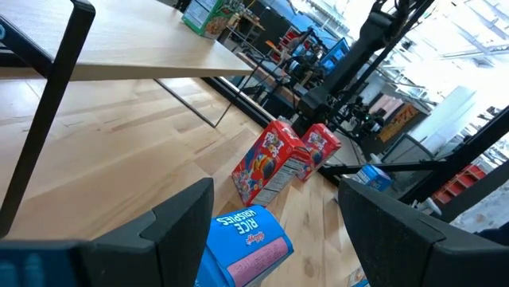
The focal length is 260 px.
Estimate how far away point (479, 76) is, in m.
3.874
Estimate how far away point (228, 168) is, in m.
0.457
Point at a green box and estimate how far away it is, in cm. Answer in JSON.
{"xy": [209, 13], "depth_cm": 40.7}
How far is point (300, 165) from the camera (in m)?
0.380
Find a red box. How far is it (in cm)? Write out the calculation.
Location: (273, 162)
Opposite edges: (240, 195), (295, 134)
Size in pixels = √((295 − 240)² + (195 − 134)²) = 82 px
Actual size ≈ 12.9 cm
Depth = focal length × actual size ÷ size in pixels = 260 × 12.9 ÷ 82 = 40.9 cm
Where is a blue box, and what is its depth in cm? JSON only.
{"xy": [371, 176], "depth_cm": 59.9}
